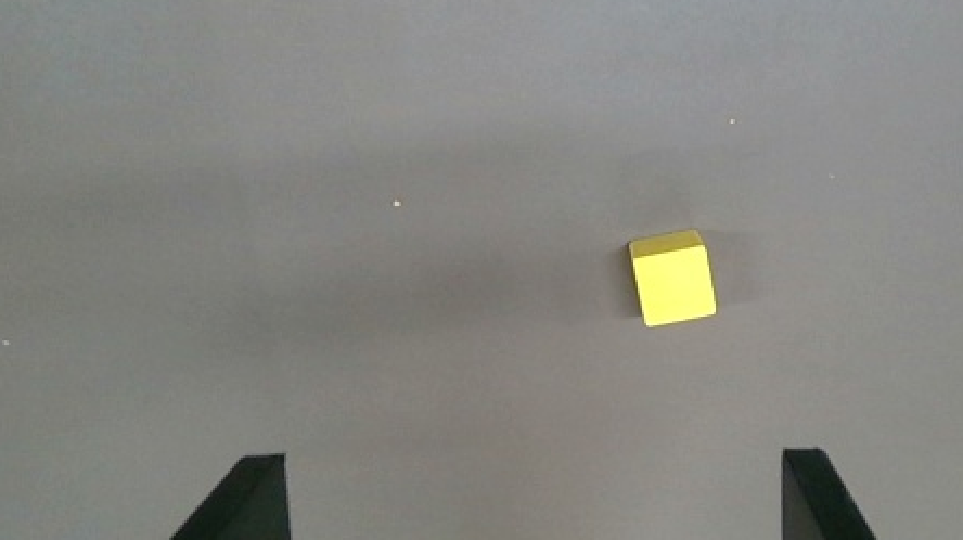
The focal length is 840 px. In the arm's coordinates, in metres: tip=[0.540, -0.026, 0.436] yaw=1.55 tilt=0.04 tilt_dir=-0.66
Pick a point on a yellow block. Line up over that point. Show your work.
Yellow block: at (673, 283)
Where the gripper would land: (584, 154)
Gap right in the image ≈ 0.060 m
Gap up in the image ≈ -0.082 m
Image right, in the arm's axes = (cos(yaw), sin(yaw)) = (cos(1.55), sin(1.55)) = (0.021, 1.000)
Image up, in the arm's axes = (-sin(yaw), cos(yaw)) = (-1.000, 0.021)
Move = gap right × image right + gap up × image up = 0.060 × (0.021, 1.000) + (-0.082) × (-1.000, 0.021) = (0.083, 0.058) m
Target = tip + move = (0.540, -0.026) + (0.083, 0.058) = (0.623, 0.032) m
Length of the move = √(0.083² + 0.058²) = 0.101 m
Already lined up (within 0.02 m)? 0.101 ≥ 0.02, so no
